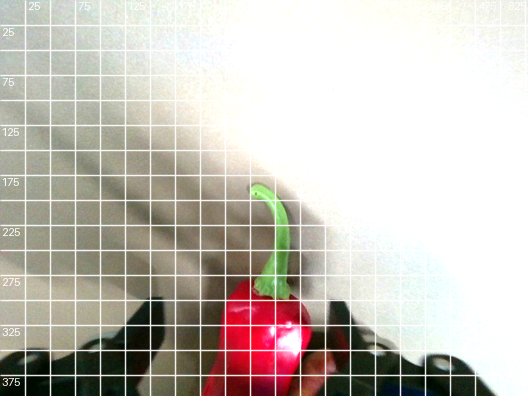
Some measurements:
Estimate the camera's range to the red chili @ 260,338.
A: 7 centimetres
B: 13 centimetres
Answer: B: 13 centimetres
